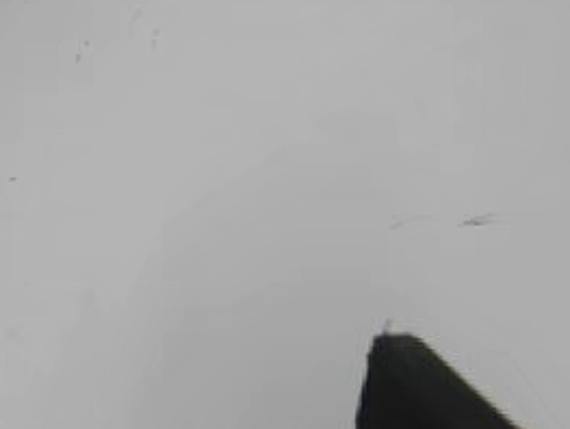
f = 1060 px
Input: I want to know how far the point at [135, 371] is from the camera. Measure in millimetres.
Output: It's 353 millimeters away.
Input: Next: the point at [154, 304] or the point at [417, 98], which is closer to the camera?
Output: The point at [154, 304], it seems.
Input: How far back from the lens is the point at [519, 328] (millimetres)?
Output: The point at [519, 328] sits about 381 millimeters away.
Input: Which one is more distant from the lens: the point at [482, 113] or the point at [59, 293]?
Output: The point at [482, 113] is more distant.
